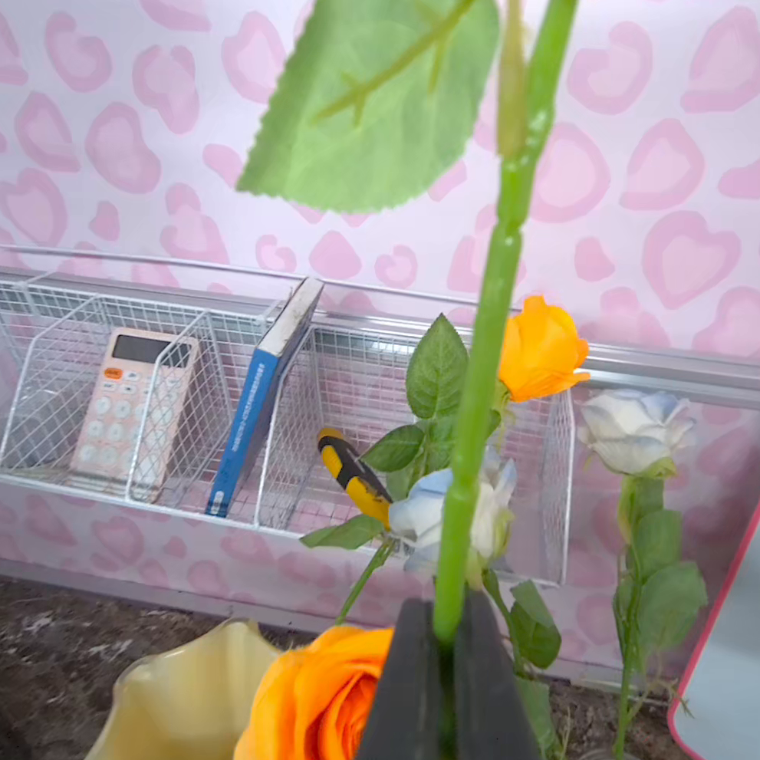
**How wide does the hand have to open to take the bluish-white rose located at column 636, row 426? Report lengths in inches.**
2.6

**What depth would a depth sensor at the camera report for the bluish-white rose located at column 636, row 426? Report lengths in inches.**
12.7

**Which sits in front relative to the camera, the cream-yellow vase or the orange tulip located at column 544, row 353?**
orange tulip

